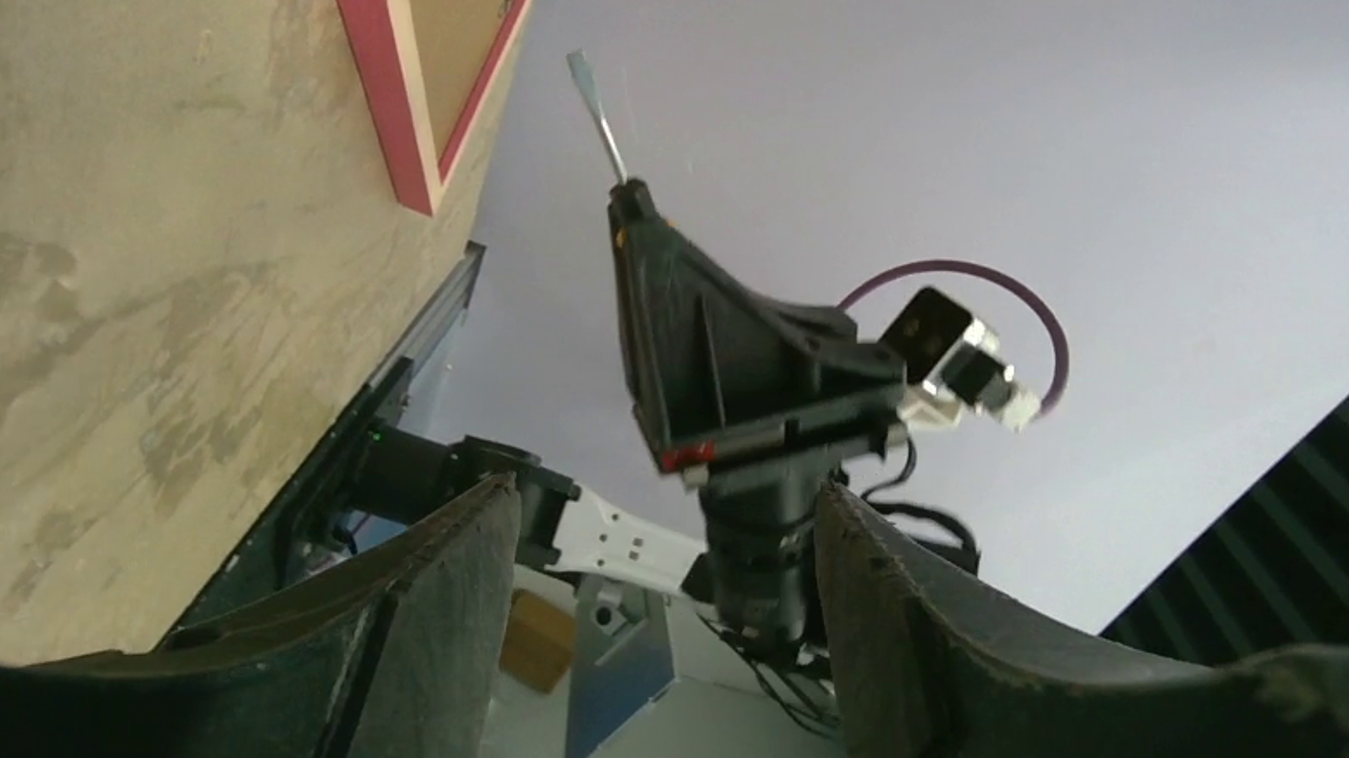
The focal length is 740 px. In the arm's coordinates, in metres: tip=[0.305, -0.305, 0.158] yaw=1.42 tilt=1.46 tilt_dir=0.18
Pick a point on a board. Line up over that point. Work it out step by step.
Board: at (204, 268)
Spot straight below the gripper: left of the picture
Gap right in the picture ≈ -0.044 m (measured in the arm's xy plane; from this camera angle, the point appears right of the landing spot)
Gap up in the picture ≈ -0.107 m
Picture right, in the arm's axes = (cos(yaw), sin(yaw)) = (cos(1.42), sin(1.42)) = (0.150, 0.989)
Picture up, in the arm's axes = (-sin(yaw), cos(yaw)) = (-0.989, 0.150)
Move = gap right · picture right + gap up · picture up = -0.044 · (0.150, 0.989) + (-0.107) · (-0.989, 0.150) = (0.099, -0.060) m
Goal = tip + move = (0.305, -0.305) + (0.099, -0.060) = (0.404, -0.365) m
Distance to move = √(0.099² + (-0.060)²) = 0.116 m
Lined up to begin with (within 0.02 m)? 0.116 ≥ 0.02, so no
